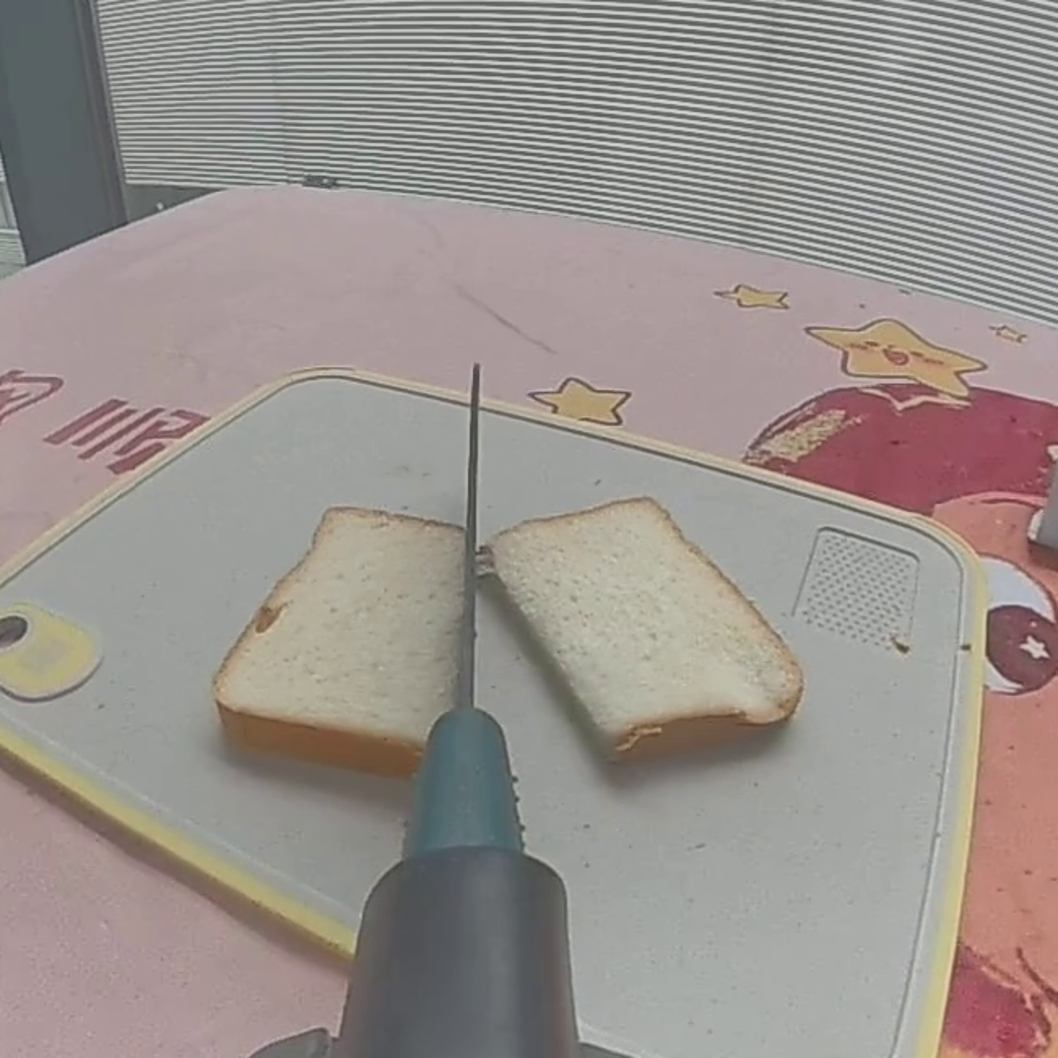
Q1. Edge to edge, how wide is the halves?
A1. About 4.9 cm

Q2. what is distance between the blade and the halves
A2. About 4.1 cm

